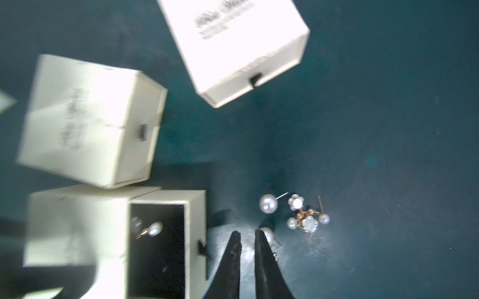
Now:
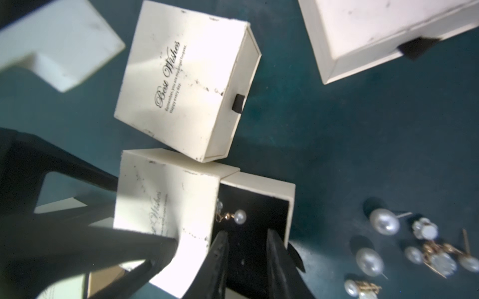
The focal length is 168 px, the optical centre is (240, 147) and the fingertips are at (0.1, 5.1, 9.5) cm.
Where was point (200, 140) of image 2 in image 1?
[107, 169]
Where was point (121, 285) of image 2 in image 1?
out of view
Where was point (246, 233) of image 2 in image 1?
[164, 241]
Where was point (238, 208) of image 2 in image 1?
[154, 222]
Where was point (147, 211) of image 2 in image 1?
[61, 246]
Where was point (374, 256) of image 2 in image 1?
[267, 231]
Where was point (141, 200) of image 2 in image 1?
[55, 238]
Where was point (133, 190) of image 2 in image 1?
[45, 230]
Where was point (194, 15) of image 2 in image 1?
[93, 66]
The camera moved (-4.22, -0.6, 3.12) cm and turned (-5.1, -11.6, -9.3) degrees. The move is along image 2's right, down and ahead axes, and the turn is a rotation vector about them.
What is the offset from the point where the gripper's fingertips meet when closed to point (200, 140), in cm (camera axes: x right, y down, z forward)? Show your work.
Match in image 1: (107, 169)
Lens distortion: small
With the camera's turn undone = (107, 169) rotated by (5.1, 11.6, 9.3) degrees = (155, 136)
Parallax in x = 155 - 200 = -45 px
Pixels from centre = 155 - 240 = -85 px
Depth = (focal length * move right - pixels from centre * move ahead) / parallax = (168 * (-4.22) - (-85) * 3.12) / (-45) = (-708.96 - (-265.2)) / (-45) = -443.76 / (-45) = 9.9 cm
Right of the camera = (x - centre x) * depth / focal length = (200 - 240) * 9.9 / 168 = -2.4 cm
Down from the camera = (y - centre y) * depth / focal length = (140 - 147) * 9.9 / 168 = -0.4 cm
Offset = (right, down, depth) - fingertips = (-2.4, -0.4, 9.9) - (0.1, 5.1, 9.5) = (-2.5, -5.5, 0.4) cm
Would the fingertips close on that exact spot? no
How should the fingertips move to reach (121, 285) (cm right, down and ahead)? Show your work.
Match in image 1: out of view, so can't triangulate
Estimated depth ~ 8.6 cm
Right of the camera ~ -6.1 cm
Down from the camera ~ 6.6 cm
Offset = (right, down, depth) - fingertips = (-6.1, 6.6, 8.6) - (0.1, 5.1, 9.5) = (-6.2, 1.5, -0.9) cm
Would the fingertips close on that exact spot? no
